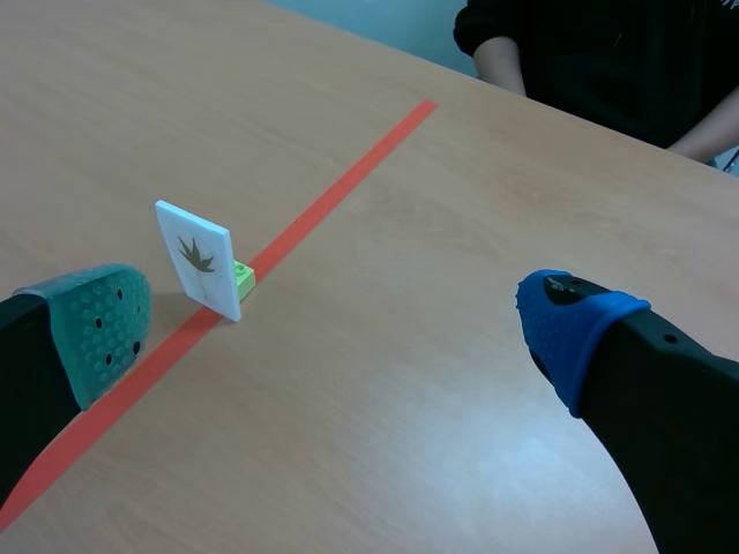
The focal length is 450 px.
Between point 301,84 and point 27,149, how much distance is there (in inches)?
12.11

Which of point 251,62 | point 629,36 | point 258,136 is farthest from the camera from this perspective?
point 629,36

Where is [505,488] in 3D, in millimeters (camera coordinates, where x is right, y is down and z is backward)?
(86, 144, -302)

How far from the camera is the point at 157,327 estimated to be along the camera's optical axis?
347mm

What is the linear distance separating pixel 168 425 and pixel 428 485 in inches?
7.10

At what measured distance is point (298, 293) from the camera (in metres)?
0.38

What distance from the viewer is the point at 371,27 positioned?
97.7 centimetres

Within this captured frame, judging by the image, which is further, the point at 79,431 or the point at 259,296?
the point at 259,296

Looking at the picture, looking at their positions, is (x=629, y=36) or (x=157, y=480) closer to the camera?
(x=157, y=480)

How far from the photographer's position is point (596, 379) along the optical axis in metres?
0.09

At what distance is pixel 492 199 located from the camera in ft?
1.56

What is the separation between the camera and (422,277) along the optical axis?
0.40 metres

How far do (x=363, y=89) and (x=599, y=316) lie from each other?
55.5 cm

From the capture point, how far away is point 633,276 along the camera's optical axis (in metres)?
0.43

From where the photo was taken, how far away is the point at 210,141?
488 mm

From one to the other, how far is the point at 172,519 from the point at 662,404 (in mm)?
291

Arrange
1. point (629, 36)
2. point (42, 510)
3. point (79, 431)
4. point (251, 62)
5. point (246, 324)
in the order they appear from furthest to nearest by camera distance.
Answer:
point (629, 36) → point (251, 62) → point (246, 324) → point (79, 431) → point (42, 510)

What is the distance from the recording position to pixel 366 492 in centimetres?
29.2

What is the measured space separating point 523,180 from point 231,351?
0.35m

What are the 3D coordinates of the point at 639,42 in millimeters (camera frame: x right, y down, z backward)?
(379, -336, -643)

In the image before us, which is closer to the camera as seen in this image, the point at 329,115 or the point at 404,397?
the point at 404,397

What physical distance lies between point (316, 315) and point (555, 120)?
0.42 m

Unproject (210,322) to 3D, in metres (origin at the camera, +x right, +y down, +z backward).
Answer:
(-0.131, 0.038, -0.355)
